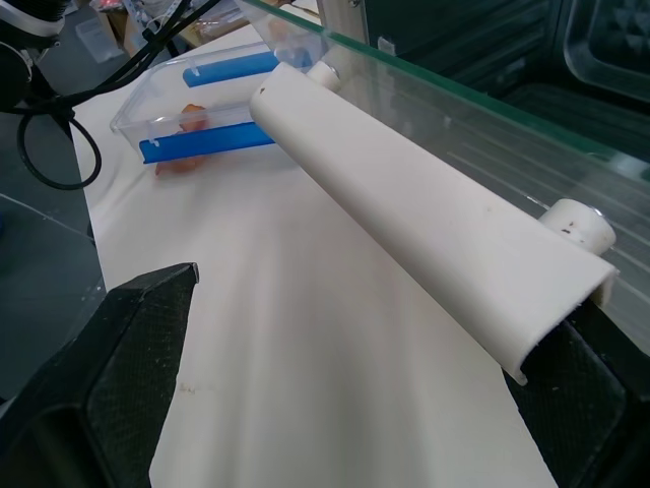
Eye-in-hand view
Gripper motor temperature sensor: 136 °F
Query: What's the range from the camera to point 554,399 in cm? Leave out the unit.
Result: 6.9
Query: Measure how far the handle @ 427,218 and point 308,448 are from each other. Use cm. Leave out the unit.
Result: 15.8
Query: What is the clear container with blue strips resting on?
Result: The white table surface
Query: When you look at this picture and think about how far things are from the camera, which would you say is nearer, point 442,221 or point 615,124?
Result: point 442,221
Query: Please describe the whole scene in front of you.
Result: Your black gripper fingers are at the lower corners of the view, with a long white handle attached to a glass panel near the right one. Below is a white surface holding a clear plastic container with blue strips and something orange-pink showing through it. Black cables hang at the upper left, and a dark compartment is visible behind the glass.
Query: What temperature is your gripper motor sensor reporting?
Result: My gripper motor temperature sensor reads 136 °F.
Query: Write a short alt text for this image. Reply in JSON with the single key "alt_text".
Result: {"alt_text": "Wrist view of black gripper fingers near a white handle on a glass door, above a white surface"}
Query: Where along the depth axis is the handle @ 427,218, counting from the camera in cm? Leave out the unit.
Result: 8.5
